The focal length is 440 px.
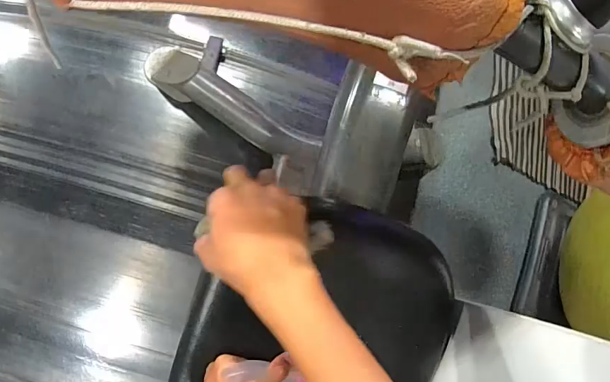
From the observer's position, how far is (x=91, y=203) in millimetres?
847

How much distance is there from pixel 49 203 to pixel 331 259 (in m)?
0.679

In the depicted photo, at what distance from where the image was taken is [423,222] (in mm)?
1061

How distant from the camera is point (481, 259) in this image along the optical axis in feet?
3.580

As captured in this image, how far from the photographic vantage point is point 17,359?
76.5 cm

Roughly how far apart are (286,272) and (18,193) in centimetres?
79.0

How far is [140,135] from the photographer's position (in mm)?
895

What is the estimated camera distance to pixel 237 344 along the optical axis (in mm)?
415

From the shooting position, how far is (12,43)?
0.845m

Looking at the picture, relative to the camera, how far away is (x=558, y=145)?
302 millimetres

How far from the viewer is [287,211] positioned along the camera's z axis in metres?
0.343

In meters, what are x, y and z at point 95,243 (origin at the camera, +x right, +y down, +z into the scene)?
(-0.453, 0.103, 0.863)

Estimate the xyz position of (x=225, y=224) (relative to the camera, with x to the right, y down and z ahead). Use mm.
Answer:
(-63, 26, 335)

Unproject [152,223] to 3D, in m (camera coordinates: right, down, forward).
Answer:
(-0.327, 0.065, 0.893)
